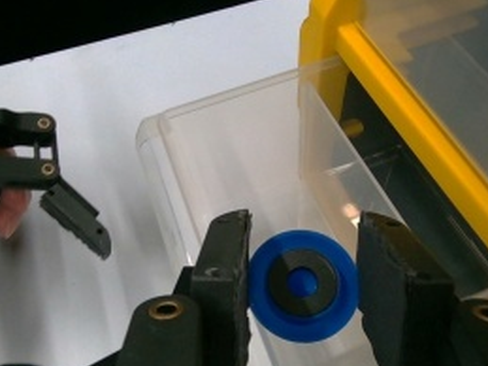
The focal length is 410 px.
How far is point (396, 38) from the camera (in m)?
0.157
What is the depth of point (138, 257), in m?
0.254
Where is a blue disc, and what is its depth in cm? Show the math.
Location: (311, 327)
Opposite edges: (303, 231), (303, 342)
Size in the image = 342 - 231 = 111 px
Actual size ~ 2.3 cm
Distance = focal length * actual size / size in the image = 410 * 2.3 / 111 = 8.5 cm
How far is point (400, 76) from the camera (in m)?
0.158
